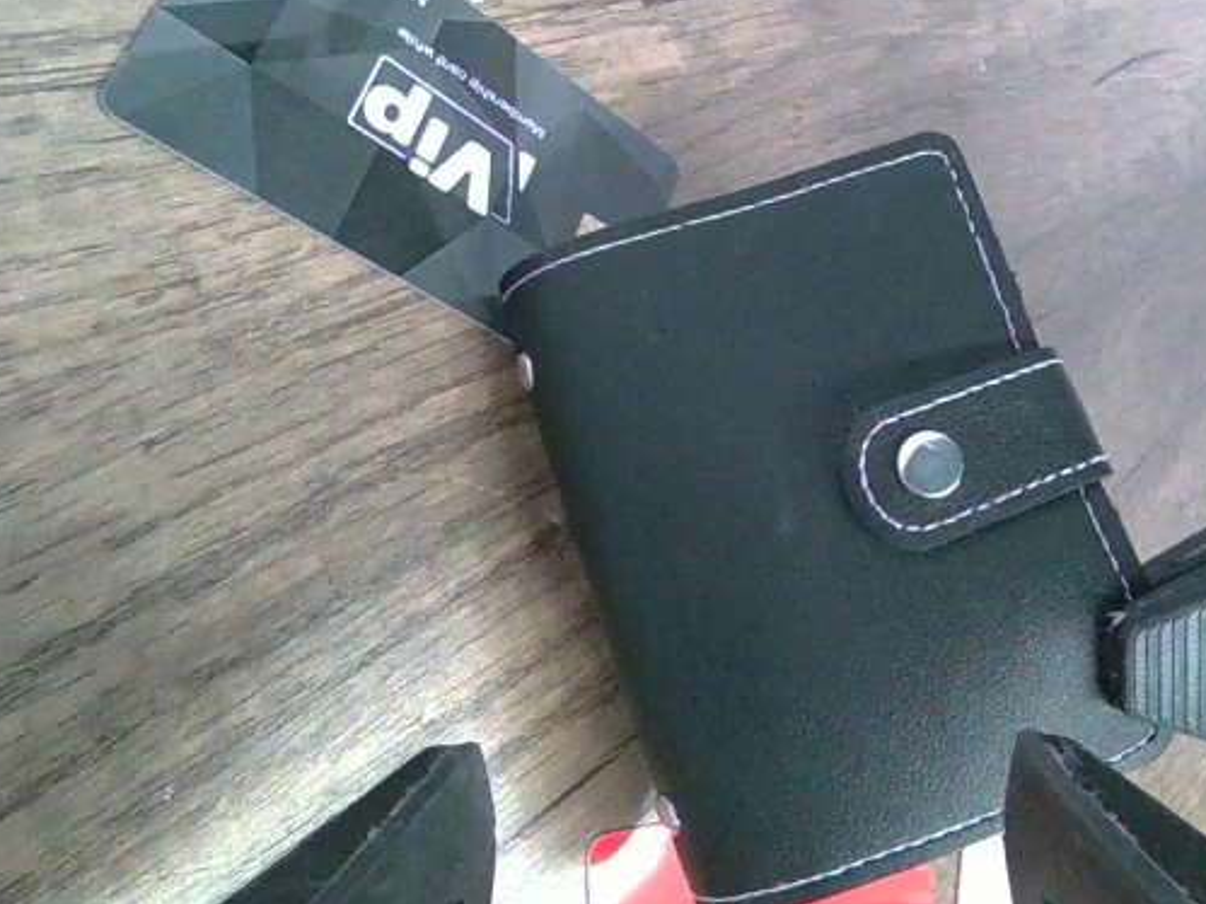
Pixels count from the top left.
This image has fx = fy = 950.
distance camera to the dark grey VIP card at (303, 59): 14.6cm.
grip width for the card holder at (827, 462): 7.7cm.
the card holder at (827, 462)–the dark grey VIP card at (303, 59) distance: 10.2cm.
